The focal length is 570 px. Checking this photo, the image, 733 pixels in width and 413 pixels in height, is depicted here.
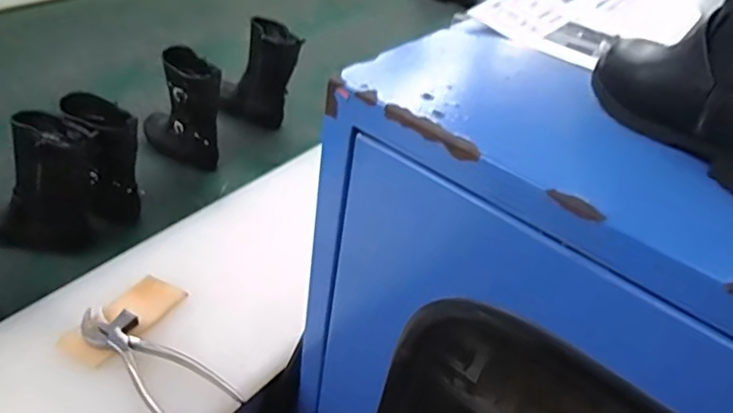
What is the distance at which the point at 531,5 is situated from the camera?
51.6 cm

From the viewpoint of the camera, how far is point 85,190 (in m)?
0.71

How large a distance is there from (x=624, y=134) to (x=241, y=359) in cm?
43.4

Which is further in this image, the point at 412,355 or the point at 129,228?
the point at 129,228

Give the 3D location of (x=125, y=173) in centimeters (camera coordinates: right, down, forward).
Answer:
(-31.7, -4.3, 73.1)

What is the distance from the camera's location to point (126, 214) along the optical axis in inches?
30.34

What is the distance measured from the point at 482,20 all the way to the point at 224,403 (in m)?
0.43

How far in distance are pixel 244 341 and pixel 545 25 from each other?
0.44m

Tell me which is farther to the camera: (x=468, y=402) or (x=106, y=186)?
(x=106, y=186)

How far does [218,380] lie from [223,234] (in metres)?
0.22

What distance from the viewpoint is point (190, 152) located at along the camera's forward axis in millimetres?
889

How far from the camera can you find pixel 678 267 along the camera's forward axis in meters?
0.28

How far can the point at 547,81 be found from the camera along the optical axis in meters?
0.42

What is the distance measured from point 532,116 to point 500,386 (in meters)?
0.34

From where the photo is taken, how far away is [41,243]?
27.94 inches

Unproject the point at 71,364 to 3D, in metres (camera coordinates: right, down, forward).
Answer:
(-0.300, 0.161, 0.558)

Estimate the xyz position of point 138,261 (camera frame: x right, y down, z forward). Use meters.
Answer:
(-0.272, 0.065, 0.663)

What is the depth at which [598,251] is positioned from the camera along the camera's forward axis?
30.3 centimetres

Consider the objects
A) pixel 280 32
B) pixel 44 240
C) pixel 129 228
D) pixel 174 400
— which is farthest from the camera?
pixel 280 32

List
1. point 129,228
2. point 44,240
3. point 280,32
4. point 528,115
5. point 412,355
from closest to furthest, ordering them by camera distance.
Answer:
point 528,115, point 412,355, point 44,240, point 129,228, point 280,32

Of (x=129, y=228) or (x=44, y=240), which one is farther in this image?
(x=129, y=228)

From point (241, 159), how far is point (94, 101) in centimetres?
29.7

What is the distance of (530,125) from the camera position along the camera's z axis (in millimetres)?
365
